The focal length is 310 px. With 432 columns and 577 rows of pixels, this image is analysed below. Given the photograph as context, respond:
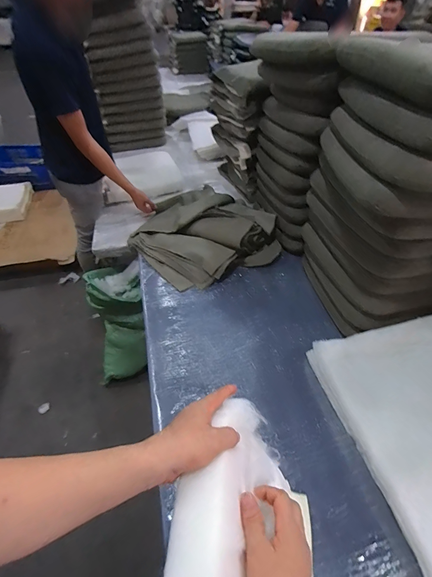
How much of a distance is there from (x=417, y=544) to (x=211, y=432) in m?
0.51

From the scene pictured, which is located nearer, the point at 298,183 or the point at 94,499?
the point at 94,499

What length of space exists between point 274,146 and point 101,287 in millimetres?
937

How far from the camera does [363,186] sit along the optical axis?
659 millimetres

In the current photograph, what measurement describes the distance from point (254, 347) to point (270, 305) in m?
0.19

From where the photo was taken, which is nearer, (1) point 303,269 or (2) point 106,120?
(1) point 303,269

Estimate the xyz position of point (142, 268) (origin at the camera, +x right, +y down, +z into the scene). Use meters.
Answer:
(-0.292, -0.078, 1.236)

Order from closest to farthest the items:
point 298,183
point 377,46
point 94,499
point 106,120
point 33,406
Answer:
1. point 94,499
2. point 377,46
3. point 298,183
4. point 33,406
5. point 106,120

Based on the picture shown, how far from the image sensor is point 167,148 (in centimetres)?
229.5

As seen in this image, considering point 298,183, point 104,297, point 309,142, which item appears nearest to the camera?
point 309,142

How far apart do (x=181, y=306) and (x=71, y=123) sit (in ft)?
2.45

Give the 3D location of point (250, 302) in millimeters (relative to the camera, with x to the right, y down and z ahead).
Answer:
(120, 50, 1086)

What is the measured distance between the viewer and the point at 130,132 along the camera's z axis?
2149 mm

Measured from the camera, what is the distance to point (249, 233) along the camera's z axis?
117.3cm

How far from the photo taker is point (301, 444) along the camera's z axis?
748 mm

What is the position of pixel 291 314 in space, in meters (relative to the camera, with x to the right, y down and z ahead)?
(0.249, 0.087, 1.028)

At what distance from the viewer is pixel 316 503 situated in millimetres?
658

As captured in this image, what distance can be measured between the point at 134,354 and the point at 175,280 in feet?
1.86

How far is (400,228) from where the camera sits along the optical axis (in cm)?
65.6

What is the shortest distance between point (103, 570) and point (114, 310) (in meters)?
1.06

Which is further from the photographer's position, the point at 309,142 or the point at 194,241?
the point at 194,241

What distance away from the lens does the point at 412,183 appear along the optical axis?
57.4 centimetres

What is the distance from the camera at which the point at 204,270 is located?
1.13 meters
